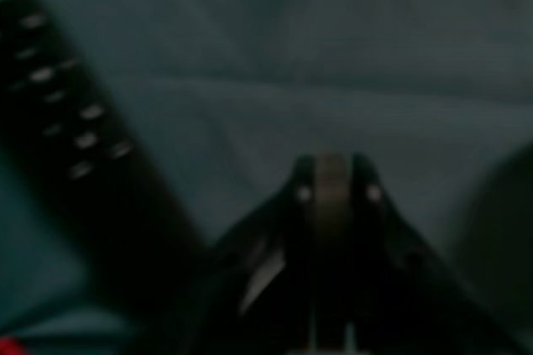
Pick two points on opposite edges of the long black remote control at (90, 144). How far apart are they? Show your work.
True span ≈ 4.9 cm
Edge pixels: (28, 187), (124, 122)
Span in pixels = √((124 - 28)² + (187 - 122)²) = 116 px
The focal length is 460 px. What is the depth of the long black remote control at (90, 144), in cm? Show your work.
Distance from the camera = focal length · true span / span in pixels = 460 · 4.9 / 116 = 19.4 cm
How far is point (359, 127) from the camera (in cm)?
22.5
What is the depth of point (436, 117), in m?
0.232
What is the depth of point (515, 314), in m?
0.224
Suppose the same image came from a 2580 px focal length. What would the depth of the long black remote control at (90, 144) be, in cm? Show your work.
Distance from the camera = focal length · true span / span in pixels = 2580 · 4.9 / 116 = 109.0 cm
